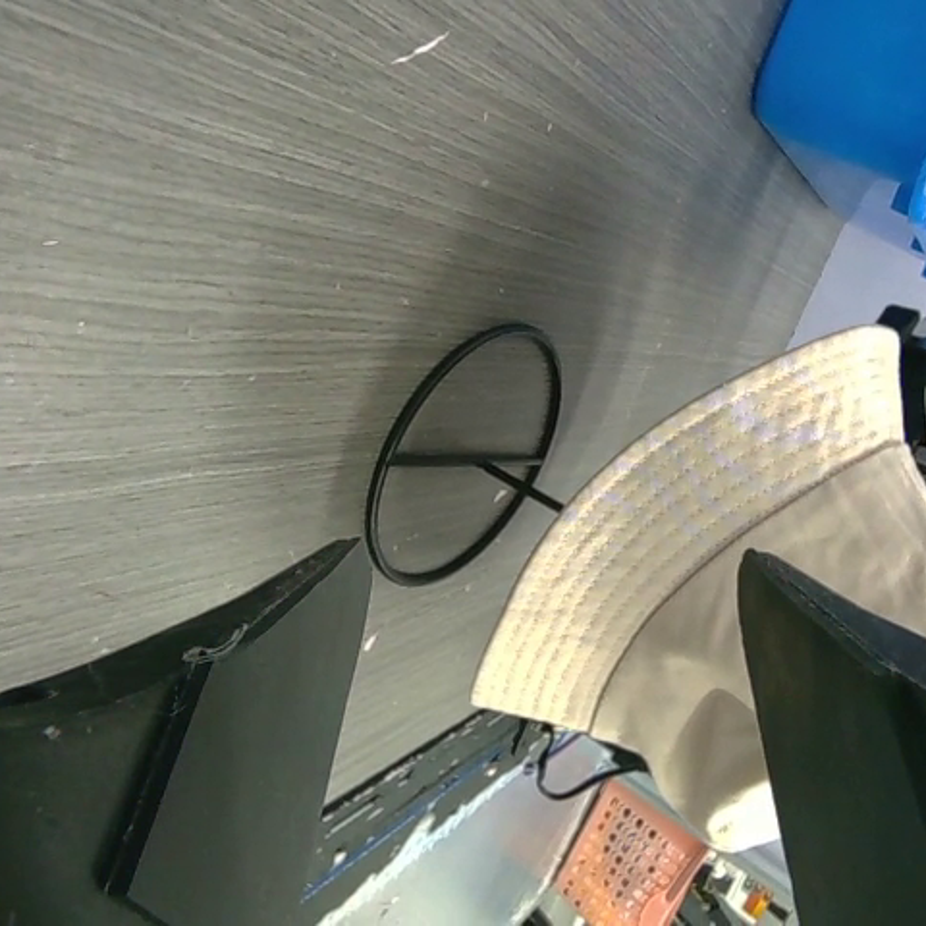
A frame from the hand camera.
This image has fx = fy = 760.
In a horizontally flipped, selfie-style version of this photo, is the blue bin at x=872, y=85 on the left or right?
Left
Placing a thin print of this photo face up on a lightbox and looking down, which side would the beige hat at x=614, y=647 appear on: left or right?
Right
A puck slides from the blue bin at x=872, y=85 horizontally toward the right border of the image. Will it go over the image's central vertical line?
No
